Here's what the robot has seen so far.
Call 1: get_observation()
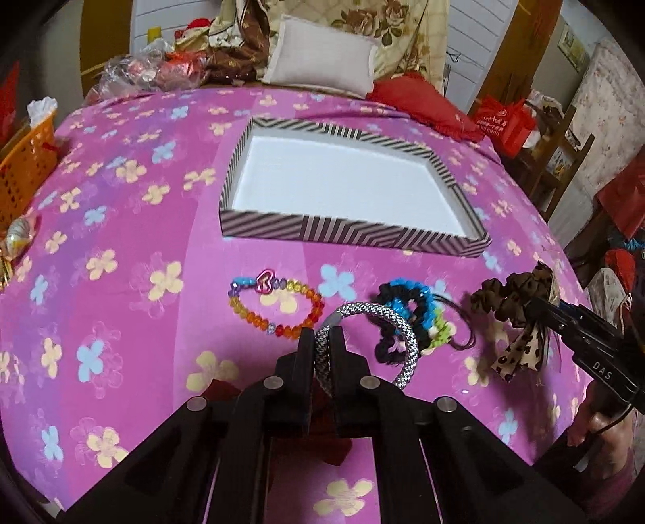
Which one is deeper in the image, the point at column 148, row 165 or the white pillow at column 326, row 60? the white pillow at column 326, row 60
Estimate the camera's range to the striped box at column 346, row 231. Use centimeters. 24.0 cm
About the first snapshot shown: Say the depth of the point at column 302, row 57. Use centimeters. 63.6 cm
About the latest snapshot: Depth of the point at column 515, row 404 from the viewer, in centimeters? 18.6 cm
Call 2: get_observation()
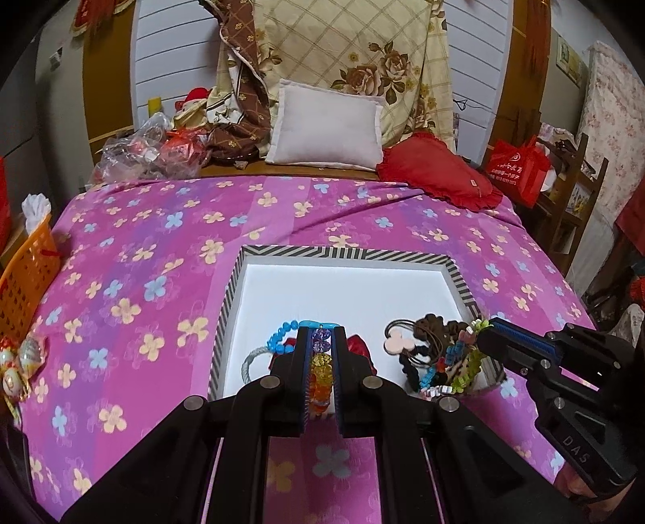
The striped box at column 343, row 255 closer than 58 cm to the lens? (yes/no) yes
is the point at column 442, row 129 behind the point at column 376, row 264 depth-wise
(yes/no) yes
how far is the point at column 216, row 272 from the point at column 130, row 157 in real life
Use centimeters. 67.5 cm
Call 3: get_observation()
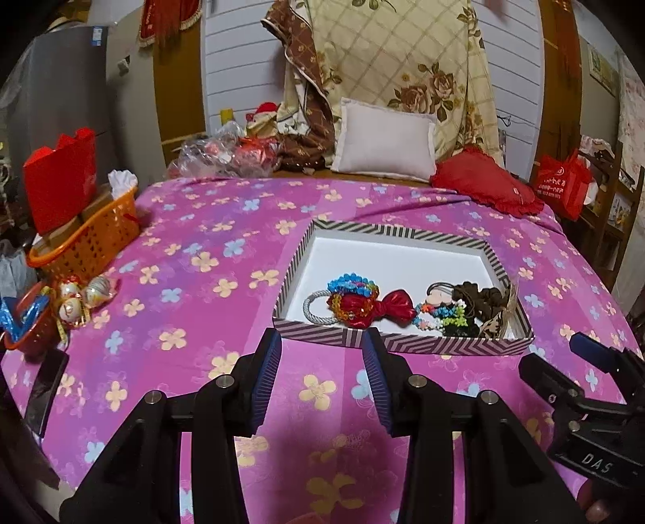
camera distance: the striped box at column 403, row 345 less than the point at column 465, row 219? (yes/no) yes
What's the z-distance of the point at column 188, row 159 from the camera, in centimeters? 73.2 cm
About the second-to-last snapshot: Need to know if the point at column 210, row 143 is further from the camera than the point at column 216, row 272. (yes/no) yes
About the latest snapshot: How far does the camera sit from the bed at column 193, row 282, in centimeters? 35.7 cm
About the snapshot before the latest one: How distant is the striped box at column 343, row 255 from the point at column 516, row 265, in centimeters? 42.8 cm
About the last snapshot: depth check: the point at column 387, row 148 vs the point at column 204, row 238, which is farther the point at column 387, row 148
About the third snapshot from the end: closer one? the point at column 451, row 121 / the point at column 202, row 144 the point at column 202, row 144
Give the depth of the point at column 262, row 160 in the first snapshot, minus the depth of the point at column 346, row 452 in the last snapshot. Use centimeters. 13.7 cm
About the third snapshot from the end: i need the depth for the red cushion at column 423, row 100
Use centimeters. 62.6 cm
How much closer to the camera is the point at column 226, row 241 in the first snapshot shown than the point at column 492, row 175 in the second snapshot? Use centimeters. 75.4 cm
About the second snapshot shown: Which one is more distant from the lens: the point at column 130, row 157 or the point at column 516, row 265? the point at column 130, row 157
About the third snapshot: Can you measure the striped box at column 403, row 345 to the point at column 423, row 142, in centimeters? 90.4 cm
